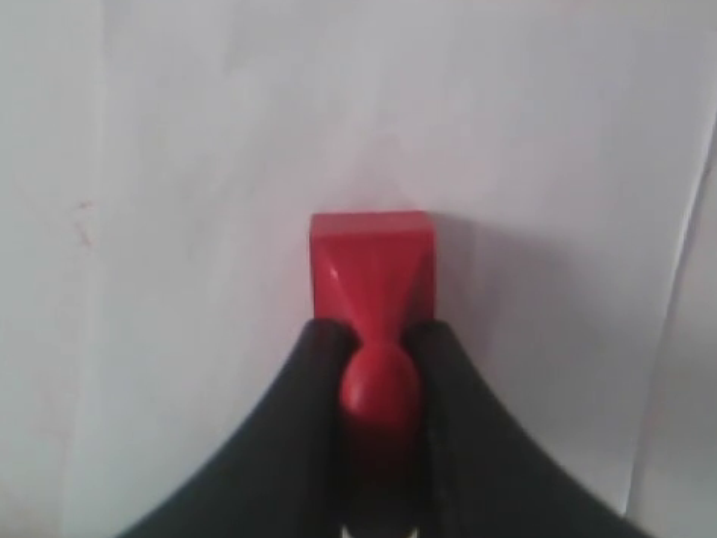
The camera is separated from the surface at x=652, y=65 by 12.3 cm.
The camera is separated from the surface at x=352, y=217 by 12.5 cm.
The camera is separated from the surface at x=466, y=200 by 12.8 cm.
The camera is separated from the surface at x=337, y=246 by 11.4 cm.
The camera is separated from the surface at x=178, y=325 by 13.4 cm.
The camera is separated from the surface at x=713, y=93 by 12.5 cm.
